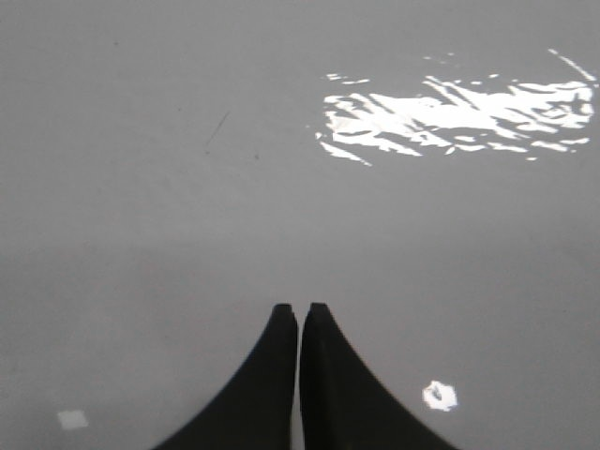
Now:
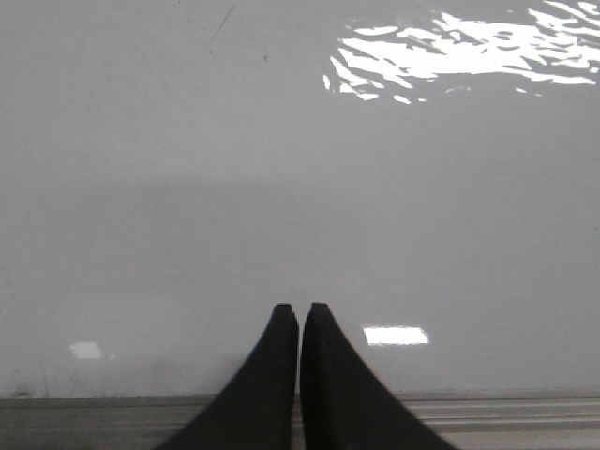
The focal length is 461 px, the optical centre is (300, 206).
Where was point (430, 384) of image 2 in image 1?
out of view
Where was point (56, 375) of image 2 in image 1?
out of view
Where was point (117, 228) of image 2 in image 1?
[114, 308]
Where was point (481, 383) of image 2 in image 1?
out of view
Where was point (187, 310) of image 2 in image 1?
[174, 389]
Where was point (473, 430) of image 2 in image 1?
out of view
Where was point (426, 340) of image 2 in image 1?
hidden
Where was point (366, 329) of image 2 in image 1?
hidden
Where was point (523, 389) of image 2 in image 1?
out of view
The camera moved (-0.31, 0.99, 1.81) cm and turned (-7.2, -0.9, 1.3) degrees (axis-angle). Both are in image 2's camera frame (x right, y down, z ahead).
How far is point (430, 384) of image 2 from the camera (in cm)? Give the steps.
In image 1: out of view, so can't triangulate
Estimated depth ≈ 14.1 cm
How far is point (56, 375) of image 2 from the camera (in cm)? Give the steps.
In image 1: out of view, so can't triangulate
Estimated depth ≈ 14.8 cm
